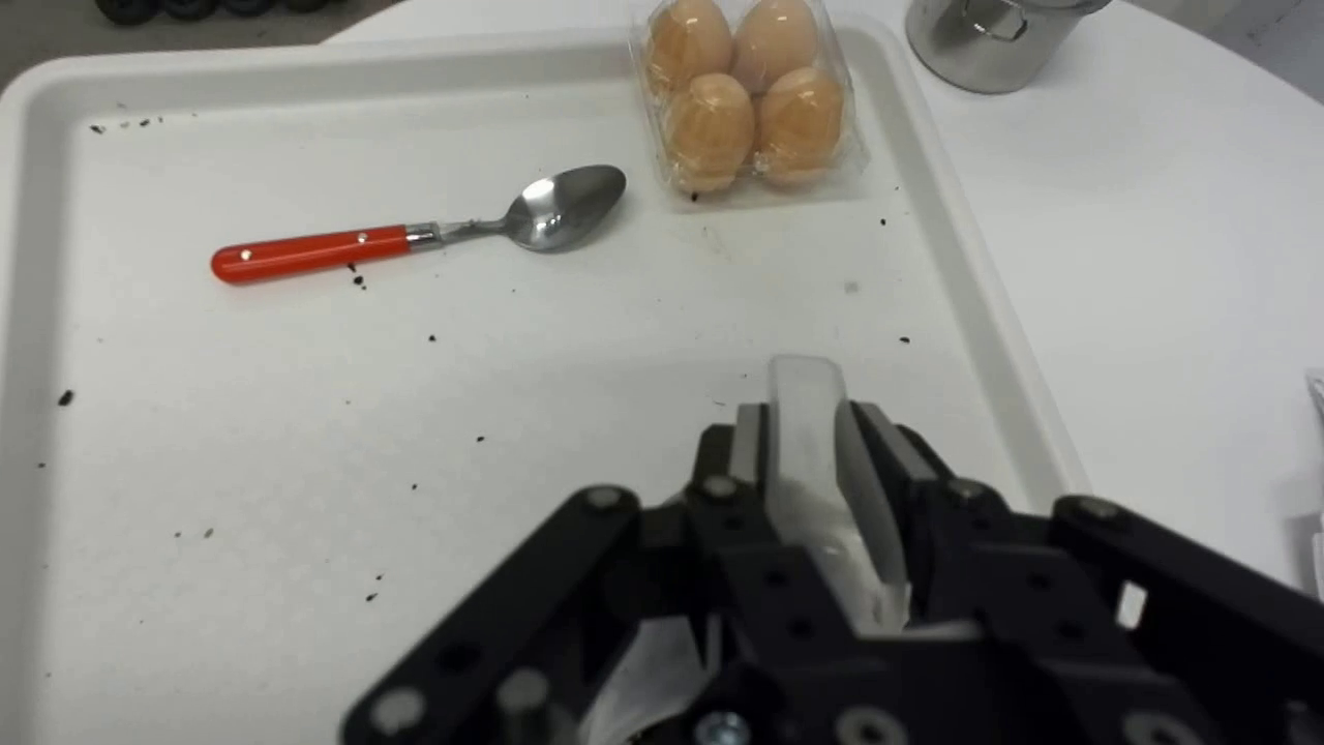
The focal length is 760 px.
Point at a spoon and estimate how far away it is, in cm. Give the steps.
Location: (564, 207)
Edges: (234, 285), (621, 198)
Span in the image = √((621 − 234)² + (285 − 198)²) = 397 px
True span ≈ 18.2 cm
Distance = focal length × true span ÷ span in the image = 760 × 18.2 ÷ 397 = 34.8 cm
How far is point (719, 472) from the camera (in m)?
0.140
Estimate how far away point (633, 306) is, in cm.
36.8
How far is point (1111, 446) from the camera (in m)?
0.378
